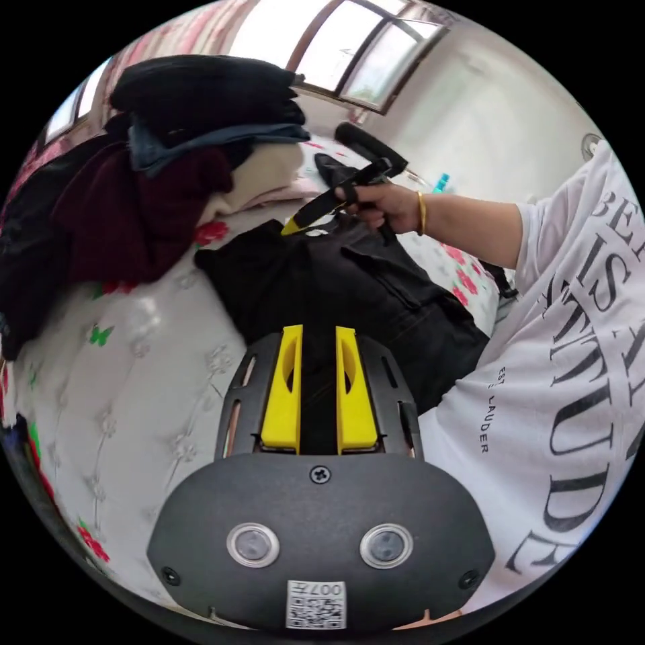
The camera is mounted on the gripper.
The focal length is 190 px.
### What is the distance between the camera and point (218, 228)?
34.2 cm from the camera.

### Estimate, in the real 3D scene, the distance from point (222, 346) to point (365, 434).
About 25.0 cm, straight-line.

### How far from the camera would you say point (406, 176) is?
Its depth is about 132.3 cm.

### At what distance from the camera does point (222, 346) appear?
It's about 25.1 cm away.

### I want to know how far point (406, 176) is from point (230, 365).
About 202.5 cm.

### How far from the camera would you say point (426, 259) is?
59.9 cm.

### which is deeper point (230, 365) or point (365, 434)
That's point (230, 365).

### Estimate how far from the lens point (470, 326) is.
45.3 cm from the camera.

